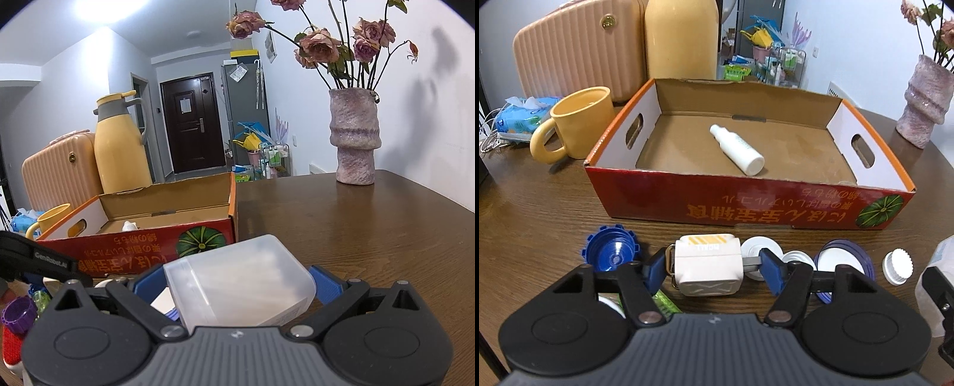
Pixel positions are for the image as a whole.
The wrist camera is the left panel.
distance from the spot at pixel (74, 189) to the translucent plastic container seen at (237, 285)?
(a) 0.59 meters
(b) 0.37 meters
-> (a)
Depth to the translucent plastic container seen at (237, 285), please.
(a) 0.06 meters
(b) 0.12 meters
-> (b)
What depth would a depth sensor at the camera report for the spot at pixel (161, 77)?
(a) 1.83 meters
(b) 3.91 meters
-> (b)
